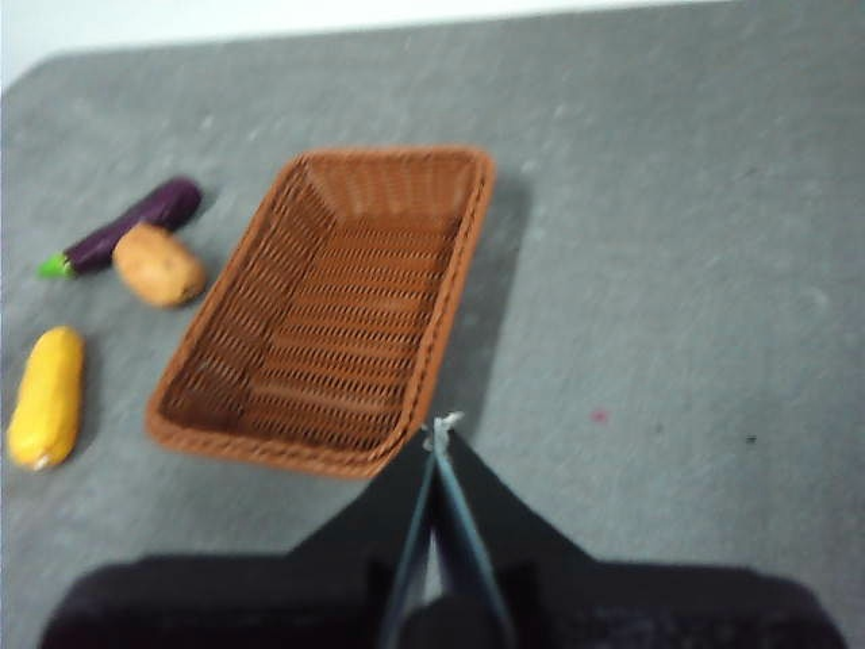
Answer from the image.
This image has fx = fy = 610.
The gap between the jaw tips and the yellow vegetable at (43, 429) is about 43.7 cm.
Laterally, the brown wicker basket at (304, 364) lies away from the gripper tips by 10.5 cm to the left.
In the gripper's forward direction, the gap from the tips to the tan potato measures 37.7 cm.
